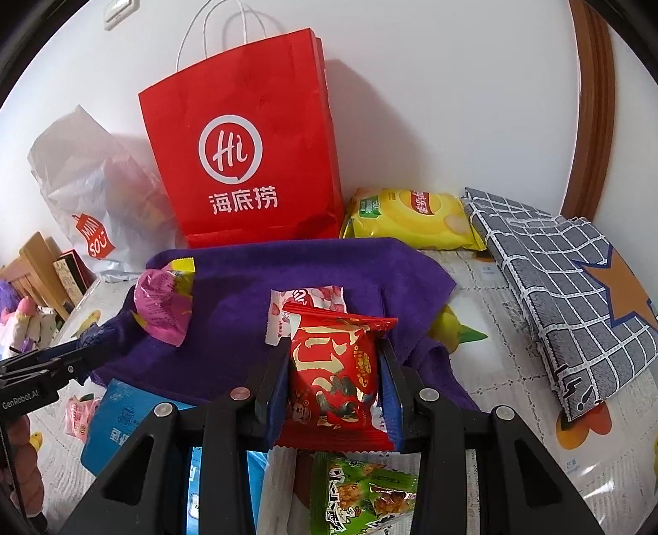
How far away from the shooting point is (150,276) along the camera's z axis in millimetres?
230

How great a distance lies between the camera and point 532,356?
0.564 feet

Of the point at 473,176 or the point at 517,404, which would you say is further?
the point at 473,176

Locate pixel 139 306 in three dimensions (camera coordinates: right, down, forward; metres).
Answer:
(-0.201, 0.038, 0.220)

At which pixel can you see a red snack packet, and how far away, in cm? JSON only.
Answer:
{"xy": [336, 368], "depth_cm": 9.2}

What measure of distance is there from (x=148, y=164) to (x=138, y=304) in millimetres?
252

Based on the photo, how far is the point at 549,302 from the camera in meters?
0.173

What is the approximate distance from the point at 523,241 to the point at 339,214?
0.813ft

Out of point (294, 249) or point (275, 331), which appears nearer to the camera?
point (275, 331)

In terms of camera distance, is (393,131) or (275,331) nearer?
(275,331)

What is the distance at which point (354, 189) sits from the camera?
0.393 metres

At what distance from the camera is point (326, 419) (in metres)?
0.084

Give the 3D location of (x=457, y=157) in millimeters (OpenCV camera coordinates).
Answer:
(197, -173, 342)

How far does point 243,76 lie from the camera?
0.658 feet

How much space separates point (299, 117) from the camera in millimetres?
228

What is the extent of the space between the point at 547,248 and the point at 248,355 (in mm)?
395

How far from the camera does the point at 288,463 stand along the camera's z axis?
0.125m

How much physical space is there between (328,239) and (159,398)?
0.232 m
